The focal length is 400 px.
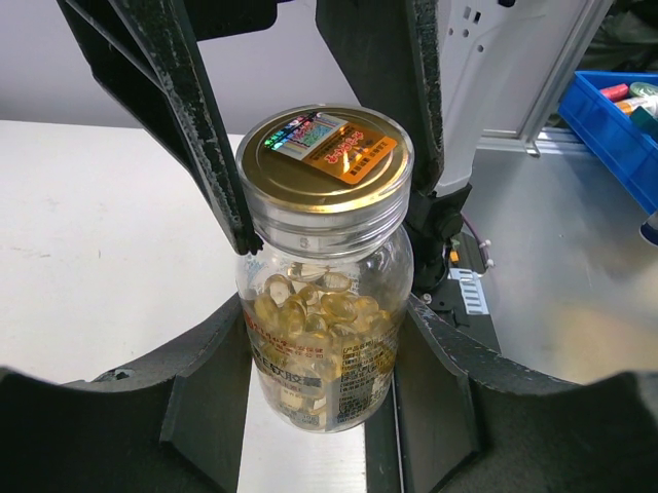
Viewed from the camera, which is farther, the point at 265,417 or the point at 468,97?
the point at 265,417

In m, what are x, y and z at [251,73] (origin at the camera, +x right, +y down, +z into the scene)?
(-0.140, -0.312, 0.699)

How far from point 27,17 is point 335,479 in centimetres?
80.3

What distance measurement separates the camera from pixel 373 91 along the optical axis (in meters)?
0.117

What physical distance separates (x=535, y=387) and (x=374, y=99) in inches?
3.48

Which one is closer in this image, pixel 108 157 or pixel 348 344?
pixel 348 344

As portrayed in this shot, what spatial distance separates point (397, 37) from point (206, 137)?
53 mm

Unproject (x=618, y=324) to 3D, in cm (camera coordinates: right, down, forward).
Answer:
(37.1, 9.2, 51.6)

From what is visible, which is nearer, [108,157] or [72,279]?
[72,279]

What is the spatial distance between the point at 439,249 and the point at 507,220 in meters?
0.190

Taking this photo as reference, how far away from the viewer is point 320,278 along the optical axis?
97mm

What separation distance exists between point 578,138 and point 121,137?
846 millimetres

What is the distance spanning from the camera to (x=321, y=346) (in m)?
0.106

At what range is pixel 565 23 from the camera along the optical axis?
61.6cm

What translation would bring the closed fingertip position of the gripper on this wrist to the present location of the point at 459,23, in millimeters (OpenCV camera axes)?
(105, -203, 174)

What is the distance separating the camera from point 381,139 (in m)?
0.091

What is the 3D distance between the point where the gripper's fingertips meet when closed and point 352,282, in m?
0.052

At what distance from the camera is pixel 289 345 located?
108 mm

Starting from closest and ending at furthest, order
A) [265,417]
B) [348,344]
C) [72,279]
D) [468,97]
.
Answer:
1. [348,344]
2. [468,97]
3. [265,417]
4. [72,279]

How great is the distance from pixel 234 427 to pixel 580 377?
1.594 feet

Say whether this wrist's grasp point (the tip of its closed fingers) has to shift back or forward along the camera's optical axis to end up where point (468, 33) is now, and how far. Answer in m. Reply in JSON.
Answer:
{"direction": "forward", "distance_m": 0.177}

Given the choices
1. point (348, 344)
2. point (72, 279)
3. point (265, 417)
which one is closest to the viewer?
point (348, 344)

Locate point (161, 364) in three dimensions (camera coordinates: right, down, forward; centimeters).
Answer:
(-3.4, 2.3, 8.2)

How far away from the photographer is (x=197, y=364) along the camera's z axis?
8.2 centimetres

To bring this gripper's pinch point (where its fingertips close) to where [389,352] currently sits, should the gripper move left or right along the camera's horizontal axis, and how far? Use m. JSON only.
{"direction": "right", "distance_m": 0.019}

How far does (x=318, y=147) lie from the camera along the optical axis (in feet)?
0.296

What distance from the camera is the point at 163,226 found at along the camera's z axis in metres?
0.568
